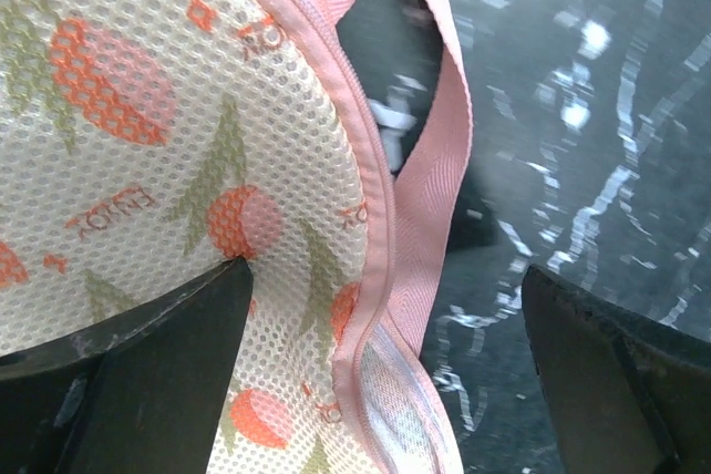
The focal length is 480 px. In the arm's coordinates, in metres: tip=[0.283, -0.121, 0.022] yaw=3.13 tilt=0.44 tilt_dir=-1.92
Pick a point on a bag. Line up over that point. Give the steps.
Bag: pixel (157, 144)
Spot straight below the gripper: (382, 273)
Error right in the picture ≈ -0.059 m
Error up in the picture ≈ 0.044 m
Picture right, in the arm's axes = (cos(yaw), sin(yaw)) = (cos(3.13), sin(3.13)) = (-1.000, 0.012)
Picture up, in the arm's axes = (-sin(yaw), cos(yaw)) = (-0.012, -1.000)
Move = error right · picture right + error up · picture up = -0.059 · (-1.000, 0.012) + 0.044 · (-0.012, -1.000) = (0.058, -0.045) m
Goal = tip + move = (0.283, -0.121) + (0.058, -0.045) = (0.341, -0.166) m
Length of the move = √(0.058² + (-0.045)²) = 0.073 m
Already lined up (within 0.02 m)? 0.073 ≥ 0.02, so no
